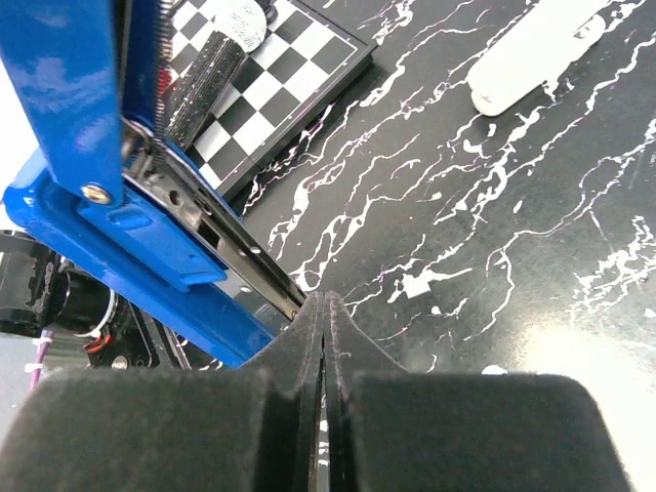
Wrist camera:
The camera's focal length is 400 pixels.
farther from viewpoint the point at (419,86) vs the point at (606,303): the point at (419,86)
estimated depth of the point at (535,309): 10 in
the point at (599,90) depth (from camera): 11 in
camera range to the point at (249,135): 15 in
